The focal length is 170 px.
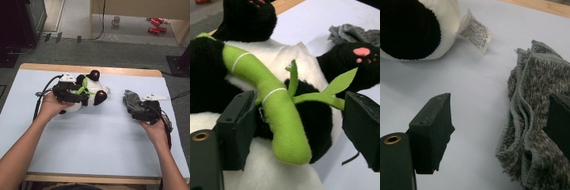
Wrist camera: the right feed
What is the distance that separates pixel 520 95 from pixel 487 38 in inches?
5.34

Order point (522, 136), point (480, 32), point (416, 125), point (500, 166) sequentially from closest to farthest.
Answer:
point (416, 125) < point (522, 136) < point (500, 166) < point (480, 32)

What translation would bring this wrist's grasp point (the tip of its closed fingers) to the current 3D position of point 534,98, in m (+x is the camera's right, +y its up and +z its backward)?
(0.039, 0.003, -0.044)

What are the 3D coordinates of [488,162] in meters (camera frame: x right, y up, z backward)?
(0.013, -0.065, -0.165)

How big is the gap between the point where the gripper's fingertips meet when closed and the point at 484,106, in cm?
8.9

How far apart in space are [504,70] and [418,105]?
0.386ft

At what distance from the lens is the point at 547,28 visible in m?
0.264

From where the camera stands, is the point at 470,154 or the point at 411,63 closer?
the point at 470,154

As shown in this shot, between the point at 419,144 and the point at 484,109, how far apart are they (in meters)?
0.133

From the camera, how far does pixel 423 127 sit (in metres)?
0.068

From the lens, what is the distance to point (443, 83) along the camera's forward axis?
228mm

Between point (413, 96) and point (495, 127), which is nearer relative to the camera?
point (495, 127)

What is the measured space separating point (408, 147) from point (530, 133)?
0.076m

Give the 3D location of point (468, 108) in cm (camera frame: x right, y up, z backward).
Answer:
(-0.7, -1.5, -20.2)

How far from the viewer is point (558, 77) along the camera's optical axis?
16.0 centimetres

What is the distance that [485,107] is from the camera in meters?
0.200

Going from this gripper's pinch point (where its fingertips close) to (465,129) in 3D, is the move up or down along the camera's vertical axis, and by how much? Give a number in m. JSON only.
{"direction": "down", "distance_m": 0.031}

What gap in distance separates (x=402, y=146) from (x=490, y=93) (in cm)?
15.4

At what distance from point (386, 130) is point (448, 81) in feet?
0.300

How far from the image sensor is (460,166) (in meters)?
0.167

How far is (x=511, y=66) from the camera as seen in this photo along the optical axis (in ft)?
0.754

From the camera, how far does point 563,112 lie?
0.256 feet

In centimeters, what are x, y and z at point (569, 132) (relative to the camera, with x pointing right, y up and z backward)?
(4.2, -1.7, -7.4)

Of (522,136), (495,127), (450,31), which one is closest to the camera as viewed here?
(522,136)

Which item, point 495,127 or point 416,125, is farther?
point 495,127

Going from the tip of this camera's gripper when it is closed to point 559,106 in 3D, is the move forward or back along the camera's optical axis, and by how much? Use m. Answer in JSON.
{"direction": "back", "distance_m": 0.030}

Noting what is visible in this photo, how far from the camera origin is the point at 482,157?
0.169 metres
